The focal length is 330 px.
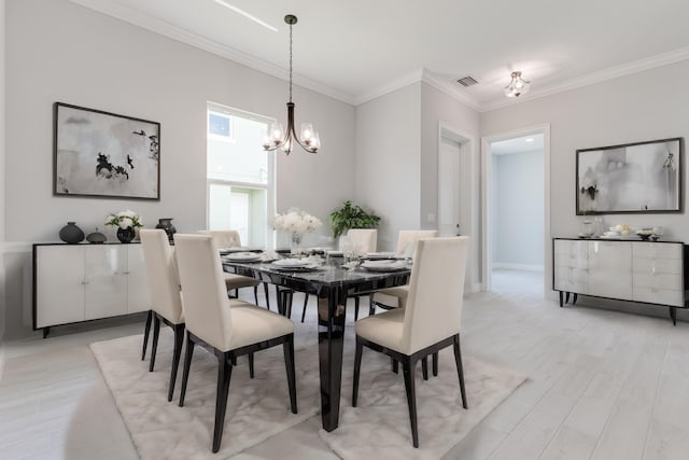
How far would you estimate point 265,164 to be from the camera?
4.24m

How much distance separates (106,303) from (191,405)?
66.7 inches

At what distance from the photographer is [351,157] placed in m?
5.07

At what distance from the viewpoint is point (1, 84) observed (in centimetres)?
252

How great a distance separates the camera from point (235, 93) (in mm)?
3879

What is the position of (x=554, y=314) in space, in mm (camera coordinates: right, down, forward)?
(2373, 947, 3758)

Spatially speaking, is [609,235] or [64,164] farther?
[609,235]

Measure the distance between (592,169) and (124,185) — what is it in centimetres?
531

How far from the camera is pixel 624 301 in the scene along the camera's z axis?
376 cm

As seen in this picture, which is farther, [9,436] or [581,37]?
[581,37]

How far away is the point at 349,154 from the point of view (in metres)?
5.04

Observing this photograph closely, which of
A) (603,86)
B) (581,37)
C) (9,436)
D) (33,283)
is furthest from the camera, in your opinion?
(603,86)

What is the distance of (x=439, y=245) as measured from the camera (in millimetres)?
1525

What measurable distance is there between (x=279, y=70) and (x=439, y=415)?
407cm

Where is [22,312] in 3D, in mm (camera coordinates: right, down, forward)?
(-2645, 680, 2734)

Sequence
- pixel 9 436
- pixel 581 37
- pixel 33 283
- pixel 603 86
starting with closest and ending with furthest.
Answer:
pixel 9 436
pixel 33 283
pixel 581 37
pixel 603 86

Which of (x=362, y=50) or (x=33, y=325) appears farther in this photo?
(x=362, y=50)

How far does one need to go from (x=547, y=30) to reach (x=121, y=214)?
4.42 m

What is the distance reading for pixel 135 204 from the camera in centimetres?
323

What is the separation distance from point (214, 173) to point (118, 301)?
1.64 m

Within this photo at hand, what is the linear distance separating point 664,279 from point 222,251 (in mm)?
4272

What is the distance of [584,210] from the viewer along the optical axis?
4227 mm

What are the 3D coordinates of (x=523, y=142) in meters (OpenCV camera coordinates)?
(3.73, -1.81, 6.94)
